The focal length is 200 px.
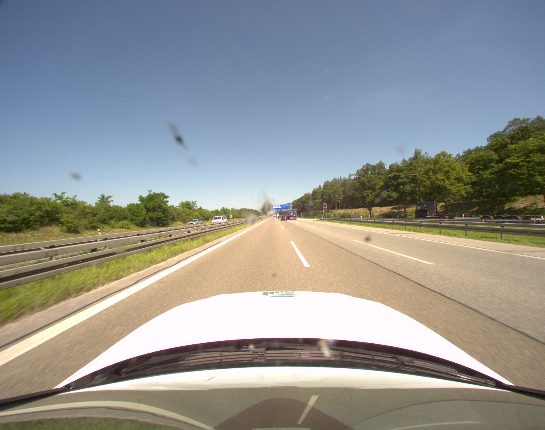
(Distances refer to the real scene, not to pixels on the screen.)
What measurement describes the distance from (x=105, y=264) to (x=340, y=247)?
27.4 feet

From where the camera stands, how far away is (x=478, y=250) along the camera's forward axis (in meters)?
8.00

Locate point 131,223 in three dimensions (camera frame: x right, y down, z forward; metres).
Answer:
(-32.21, 2.05, 45.39)

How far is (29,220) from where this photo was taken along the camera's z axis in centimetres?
2674

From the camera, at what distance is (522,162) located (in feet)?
93.3

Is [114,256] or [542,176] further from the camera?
[542,176]

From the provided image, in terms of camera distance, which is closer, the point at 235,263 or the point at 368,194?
the point at 235,263

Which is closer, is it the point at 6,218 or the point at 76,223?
the point at 6,218

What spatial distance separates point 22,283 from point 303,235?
13439 millimetres

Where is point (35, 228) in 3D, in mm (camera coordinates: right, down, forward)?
(-32265, 2005, 27329)

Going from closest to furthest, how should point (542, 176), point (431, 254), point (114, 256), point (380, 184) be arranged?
point (114, 256) < point (431, 254) < point (542, 176) < point (380, 184)

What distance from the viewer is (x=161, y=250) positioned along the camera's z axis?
756 cm

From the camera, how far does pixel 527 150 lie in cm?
2941

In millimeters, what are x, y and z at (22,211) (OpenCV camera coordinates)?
(-32488, -282, 26068)

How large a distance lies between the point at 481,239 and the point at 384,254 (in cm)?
834

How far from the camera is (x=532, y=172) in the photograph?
89.6 ft

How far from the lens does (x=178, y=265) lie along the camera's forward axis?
644 centimetres

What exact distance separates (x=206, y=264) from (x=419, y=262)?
657cm

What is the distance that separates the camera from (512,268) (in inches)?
211

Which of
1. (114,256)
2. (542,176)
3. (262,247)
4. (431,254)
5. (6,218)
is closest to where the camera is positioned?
(114,256)

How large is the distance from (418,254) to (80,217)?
46706 millimetres

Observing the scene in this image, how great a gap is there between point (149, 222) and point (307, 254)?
54638 mm

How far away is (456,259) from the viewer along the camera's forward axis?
654cm
